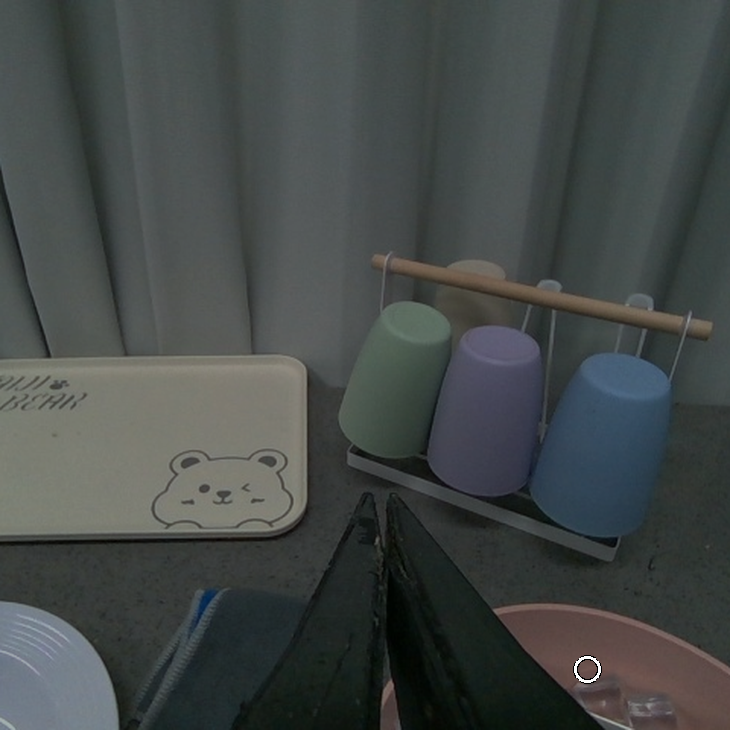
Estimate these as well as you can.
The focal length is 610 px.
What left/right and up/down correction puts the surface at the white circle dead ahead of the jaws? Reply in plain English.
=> To line the gripper up with the surface at the white circle, it should move 12.9 centimetres right and 21.0 centimetres down.
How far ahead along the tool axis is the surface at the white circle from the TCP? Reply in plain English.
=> The fingertips would come level with the surface at the white circle after a forward move of 11.0 centimetres.
